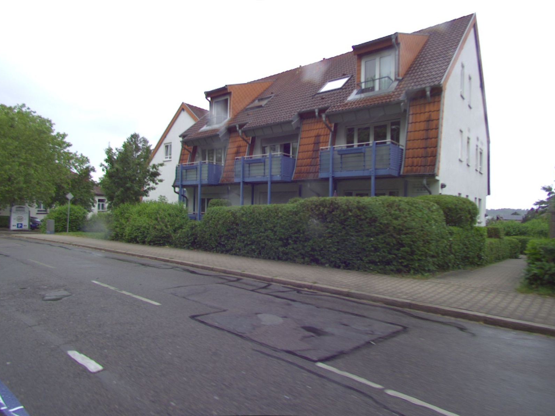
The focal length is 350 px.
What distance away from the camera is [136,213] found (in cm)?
1873

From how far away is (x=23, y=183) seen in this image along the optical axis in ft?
107

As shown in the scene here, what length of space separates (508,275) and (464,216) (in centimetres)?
199

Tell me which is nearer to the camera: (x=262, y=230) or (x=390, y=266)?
(x=390, y=266)

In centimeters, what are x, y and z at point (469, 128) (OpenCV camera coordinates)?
(929, -375, 1719)

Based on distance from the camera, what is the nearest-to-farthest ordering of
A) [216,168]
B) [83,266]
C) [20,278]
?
[20,278] < [83,266] < [216,168]

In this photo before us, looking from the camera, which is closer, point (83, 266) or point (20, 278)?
point (20, 278)

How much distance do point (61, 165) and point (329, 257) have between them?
35.9 meters

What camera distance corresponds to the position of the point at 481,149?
66.1ft

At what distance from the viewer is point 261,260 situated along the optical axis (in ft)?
38.4

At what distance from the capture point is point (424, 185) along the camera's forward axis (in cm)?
1228

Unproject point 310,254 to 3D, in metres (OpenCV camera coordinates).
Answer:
(0.97, 1.33, 10.29)

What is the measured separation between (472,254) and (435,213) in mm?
2767

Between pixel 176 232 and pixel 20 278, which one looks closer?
pixel 20 278

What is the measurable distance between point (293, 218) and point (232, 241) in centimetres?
327

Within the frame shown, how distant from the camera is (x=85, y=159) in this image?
38457 millimetres

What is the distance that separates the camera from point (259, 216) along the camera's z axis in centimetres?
1206

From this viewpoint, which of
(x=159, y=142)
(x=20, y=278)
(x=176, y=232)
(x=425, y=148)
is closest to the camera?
(x=20, y=278)

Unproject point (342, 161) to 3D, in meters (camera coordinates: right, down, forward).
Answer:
(2.82, -1.99, 15.29)

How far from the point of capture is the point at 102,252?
14.9m

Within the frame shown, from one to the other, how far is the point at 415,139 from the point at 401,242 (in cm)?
566

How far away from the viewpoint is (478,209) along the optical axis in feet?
37.0

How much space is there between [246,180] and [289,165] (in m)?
2.24
